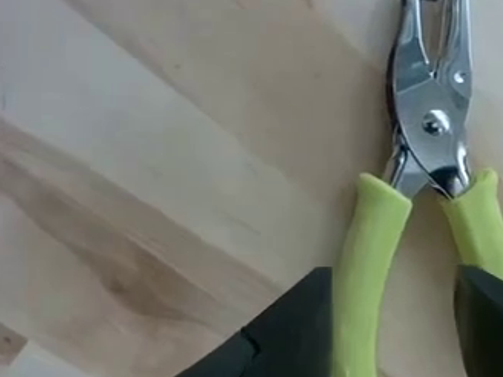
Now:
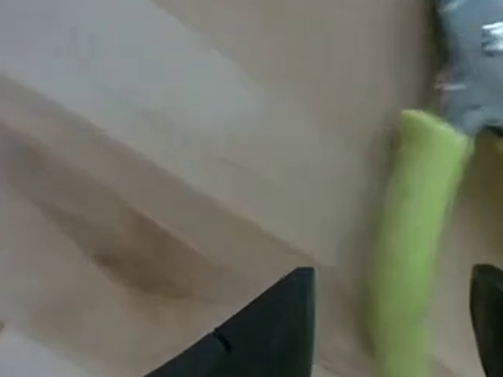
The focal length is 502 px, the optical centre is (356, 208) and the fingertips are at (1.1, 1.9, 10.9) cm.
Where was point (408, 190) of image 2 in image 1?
[364, 235]
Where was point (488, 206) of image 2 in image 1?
[423, 253]
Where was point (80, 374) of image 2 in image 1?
out of view
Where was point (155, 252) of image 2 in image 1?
[158, 283]
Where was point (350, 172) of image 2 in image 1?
[317, 219]
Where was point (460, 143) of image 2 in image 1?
[405, 201]
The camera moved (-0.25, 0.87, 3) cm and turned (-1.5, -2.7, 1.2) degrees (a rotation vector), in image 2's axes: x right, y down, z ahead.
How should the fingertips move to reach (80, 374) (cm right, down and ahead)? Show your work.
In image 1: out of view, so can't triangulate
Depth by eye ≈ 13.0 cm
Right of the camera = (x − centre x) × depth ÷ focal length = (80 − 356) × 13.0 ÷ 502 = -7.1 cm
Down from the camera = (y − centre y) × depth ÷ focal length = (374 − 208) × 13.0 ÷ 502 = 4.3 cm
From the fingertips = (right, down, depth) − fingertips = (-7.1, 4.3, 13.0) − (1.1, 1.9, 10.9) = (-8.2, 2.4, 2.1) cm
Would closing now pinch that exact spot? no
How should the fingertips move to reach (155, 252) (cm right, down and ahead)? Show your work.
In image 1: (158, 283)
Lens distortion: small
Without the rotation = (158, 283) rotated by (1.5, 2.7, -1.2) degrees = (187, 272)
Shift in x = 187 − 155 = 32 px
Pixels from centre = 187 − 356 = -169 px
Depth = (focal length × move right − pixels from centre × move ahead) ÷ shift = (502 × (-0.25) − (-169) × 3) ÷ 32 = (-125.5 − (-507)) ÷ 32 = 381.5 ÷ 32 = 11.9 cm
Right of the camera = (x − centre x) × depth ÷ focal length = (155 − 356) × 11.9 ÷ 502 = -4.8 cm
Down from the camera = (y − centre y) × depth ÷ focal length = (252 − 208) × 11.9 ÷ 502 = 1.0 cm
From the fingertips = (right, down, depth) − fingertips = (-4.8, 1.0, 11.9) − (1.1, 1.9, 10.9) = (-5.9, -0.9, 1.0) cm
Would closing now pinch that exact spot? no
